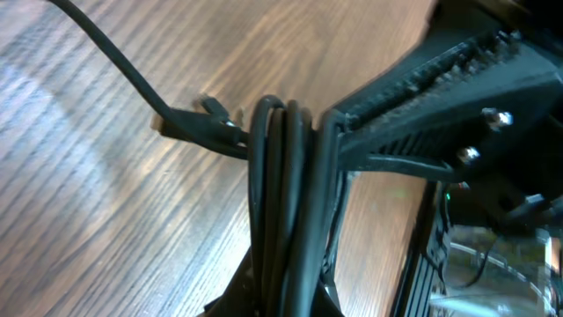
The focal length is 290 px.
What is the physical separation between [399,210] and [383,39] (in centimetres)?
25.2

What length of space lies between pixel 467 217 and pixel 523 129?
1.167 feet

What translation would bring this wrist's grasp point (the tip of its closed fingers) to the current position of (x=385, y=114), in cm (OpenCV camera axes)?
(3.8, -4.9, 0.7)

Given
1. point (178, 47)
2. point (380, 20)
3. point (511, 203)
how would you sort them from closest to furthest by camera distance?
1. point (511, 203)
2. point (178, 47)
3. point (380, 20)

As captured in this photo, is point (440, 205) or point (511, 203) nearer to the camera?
point (511, 203)

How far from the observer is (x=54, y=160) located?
16.9 centimetres

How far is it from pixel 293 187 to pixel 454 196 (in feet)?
1.425

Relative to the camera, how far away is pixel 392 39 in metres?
0.436

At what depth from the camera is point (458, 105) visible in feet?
0.316

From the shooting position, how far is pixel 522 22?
107 millimetres

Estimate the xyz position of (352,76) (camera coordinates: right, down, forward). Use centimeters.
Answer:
(8.9, -10.5, 36.4)

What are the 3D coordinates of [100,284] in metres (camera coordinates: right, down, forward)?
(-0.115, 0.080, 0.179)

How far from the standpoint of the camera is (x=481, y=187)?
13.5 cm

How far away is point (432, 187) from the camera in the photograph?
1.513 ft

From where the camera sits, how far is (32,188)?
0.529ft

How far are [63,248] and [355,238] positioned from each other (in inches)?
11.19

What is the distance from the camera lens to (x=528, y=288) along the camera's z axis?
3.672 ft

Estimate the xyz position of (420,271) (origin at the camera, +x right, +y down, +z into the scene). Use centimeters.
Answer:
(19.5, 16.0, 40.3)

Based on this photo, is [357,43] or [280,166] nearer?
[280,166]

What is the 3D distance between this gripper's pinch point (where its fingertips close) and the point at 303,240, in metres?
0.031

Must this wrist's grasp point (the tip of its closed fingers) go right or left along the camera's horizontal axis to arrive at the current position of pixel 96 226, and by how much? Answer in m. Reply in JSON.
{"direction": "left", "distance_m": 0.117}

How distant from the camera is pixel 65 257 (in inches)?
6.65

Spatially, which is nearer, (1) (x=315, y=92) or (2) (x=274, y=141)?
(2) (x=274, y=141)

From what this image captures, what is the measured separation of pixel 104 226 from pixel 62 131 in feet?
0.210

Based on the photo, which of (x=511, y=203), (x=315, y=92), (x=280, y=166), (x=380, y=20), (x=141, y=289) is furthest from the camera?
(x=380, y=20)

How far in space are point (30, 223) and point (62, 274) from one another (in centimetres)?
3.5

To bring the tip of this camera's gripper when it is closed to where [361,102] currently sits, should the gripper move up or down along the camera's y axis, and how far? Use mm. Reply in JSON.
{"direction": "up", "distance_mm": 54}
